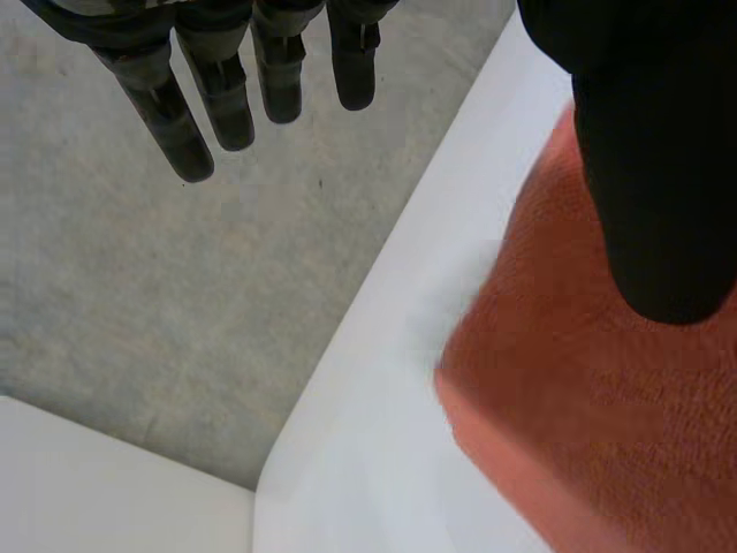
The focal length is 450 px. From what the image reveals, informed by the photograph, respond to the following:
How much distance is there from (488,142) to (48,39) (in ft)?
1.439

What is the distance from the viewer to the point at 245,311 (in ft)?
1.704

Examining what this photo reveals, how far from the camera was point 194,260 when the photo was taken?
0.499m

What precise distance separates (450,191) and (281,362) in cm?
28.0

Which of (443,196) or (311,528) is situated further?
(443,196)

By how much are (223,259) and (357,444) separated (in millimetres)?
277

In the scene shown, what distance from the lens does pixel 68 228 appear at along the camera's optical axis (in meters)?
0.468

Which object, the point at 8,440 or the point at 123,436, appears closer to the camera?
the point at 8,440

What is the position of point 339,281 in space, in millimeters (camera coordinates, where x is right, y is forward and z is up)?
(-36, 537, -2)

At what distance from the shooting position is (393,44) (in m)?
0.513

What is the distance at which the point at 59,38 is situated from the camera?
444 millimetres

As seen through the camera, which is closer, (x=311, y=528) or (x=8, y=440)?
(x=311, y=528)

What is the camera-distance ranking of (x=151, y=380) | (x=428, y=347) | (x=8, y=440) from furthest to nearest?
(x=151, y=380) > (x=8, y=440) > (x=428, y=347)

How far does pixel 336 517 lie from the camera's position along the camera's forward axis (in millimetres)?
297

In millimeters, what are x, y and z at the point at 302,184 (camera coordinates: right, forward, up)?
(-76, 513, 108)

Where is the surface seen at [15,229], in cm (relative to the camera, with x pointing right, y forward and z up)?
(-36.2, 45.8, 5.2)

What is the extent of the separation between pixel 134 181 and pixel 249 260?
5.70 inches

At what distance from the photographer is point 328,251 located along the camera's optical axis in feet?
1.738

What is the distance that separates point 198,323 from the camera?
1.674ft

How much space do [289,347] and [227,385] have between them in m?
0.084

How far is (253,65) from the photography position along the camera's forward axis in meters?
0.482

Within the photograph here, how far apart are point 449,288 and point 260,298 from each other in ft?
0.899

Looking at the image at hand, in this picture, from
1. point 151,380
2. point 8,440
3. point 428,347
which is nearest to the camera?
point 428,347
